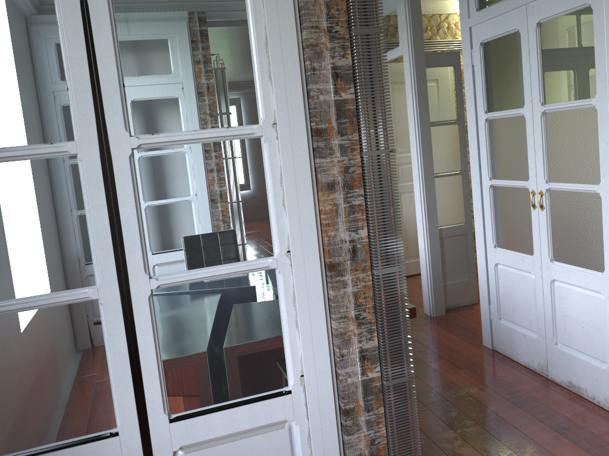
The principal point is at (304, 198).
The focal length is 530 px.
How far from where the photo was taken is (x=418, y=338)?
13.0ft

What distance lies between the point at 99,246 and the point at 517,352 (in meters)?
2.83

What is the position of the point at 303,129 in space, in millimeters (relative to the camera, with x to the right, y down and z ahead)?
(-3, -224, 1698)

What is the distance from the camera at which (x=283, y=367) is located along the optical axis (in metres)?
1.76

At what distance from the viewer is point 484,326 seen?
3680 mm

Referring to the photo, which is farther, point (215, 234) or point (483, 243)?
point (483, 243)

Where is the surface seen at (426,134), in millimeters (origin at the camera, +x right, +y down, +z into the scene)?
(988, -519, 4258)

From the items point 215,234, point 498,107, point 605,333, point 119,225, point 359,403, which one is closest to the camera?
point 119,225

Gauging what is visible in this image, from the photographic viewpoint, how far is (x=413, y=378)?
1837 mm

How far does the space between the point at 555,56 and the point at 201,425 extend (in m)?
2.48

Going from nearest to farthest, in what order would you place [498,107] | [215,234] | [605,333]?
[215,234]
[605,333]
[498,107]

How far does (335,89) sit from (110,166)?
735 mm

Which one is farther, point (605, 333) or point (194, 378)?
point (605, 333)

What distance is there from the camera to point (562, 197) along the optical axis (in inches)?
113

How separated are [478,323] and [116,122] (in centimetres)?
345

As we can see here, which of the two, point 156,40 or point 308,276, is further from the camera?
point 308,276

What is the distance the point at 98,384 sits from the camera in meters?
1.59

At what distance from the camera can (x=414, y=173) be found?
435 cm

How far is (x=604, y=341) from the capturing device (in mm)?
2716

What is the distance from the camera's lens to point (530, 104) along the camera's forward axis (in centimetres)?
299

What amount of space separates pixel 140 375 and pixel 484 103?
2.70 m

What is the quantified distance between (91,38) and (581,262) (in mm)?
2578

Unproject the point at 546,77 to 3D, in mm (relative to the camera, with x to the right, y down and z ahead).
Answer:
(1318, -661, 2870)
